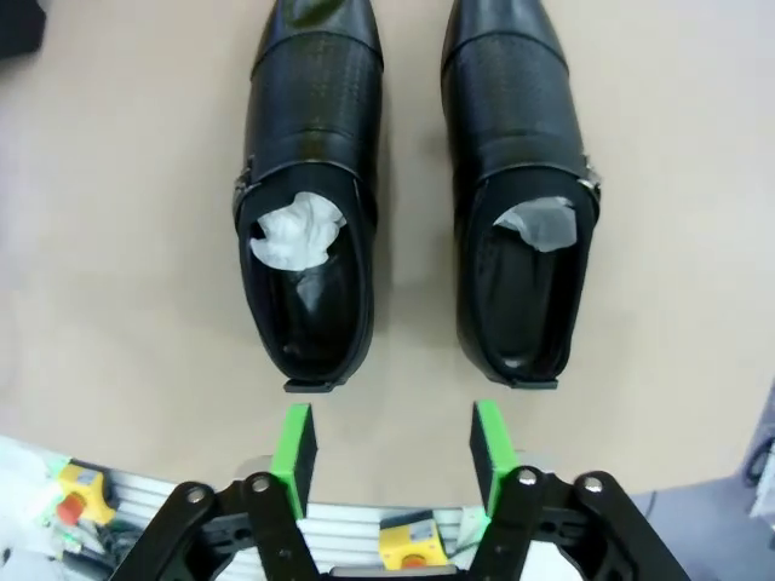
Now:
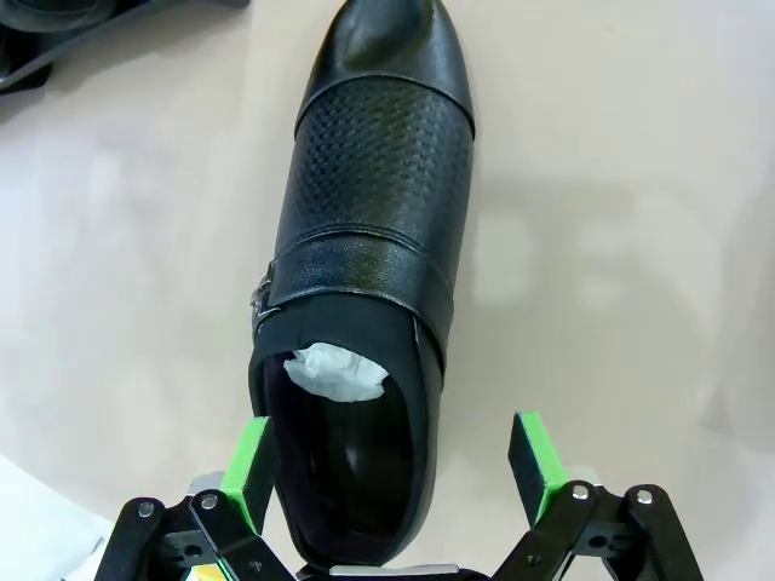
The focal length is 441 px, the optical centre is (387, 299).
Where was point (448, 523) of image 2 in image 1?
[164, 391]
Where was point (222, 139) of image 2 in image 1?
[23, 141]
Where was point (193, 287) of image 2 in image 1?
[13, 239]
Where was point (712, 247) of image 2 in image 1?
hidden
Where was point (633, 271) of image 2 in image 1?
hidden
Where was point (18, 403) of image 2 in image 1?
out of view
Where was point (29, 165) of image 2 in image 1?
out of view
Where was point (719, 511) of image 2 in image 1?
[372, 395]
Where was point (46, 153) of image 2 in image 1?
out of view
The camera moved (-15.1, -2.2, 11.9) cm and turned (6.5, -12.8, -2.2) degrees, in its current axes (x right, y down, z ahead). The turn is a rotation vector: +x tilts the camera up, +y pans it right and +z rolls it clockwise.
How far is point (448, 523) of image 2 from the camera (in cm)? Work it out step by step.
Match in image 1: (164, 391)
Lens distortion: too large to triangulate
Depth by eye: about 23.8 cm
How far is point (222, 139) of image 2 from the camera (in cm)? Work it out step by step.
Match in image 1: (23, 141)
Lens distortion: too large to triangulate
Depth by eye: about 23.4 cm
